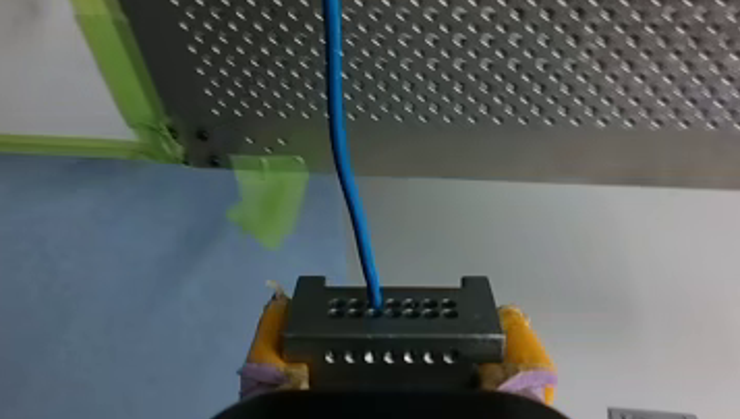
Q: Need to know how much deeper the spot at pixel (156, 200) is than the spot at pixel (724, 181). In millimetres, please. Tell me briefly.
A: That's about 223 mm.
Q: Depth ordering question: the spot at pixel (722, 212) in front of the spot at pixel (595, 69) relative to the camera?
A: No.
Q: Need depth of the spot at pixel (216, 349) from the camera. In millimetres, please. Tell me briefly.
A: I'd estimate 805 mm.
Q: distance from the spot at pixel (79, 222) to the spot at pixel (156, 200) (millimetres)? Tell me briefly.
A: approx 95 mm
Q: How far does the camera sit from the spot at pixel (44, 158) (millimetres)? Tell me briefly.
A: Its depth is about 685 mm.
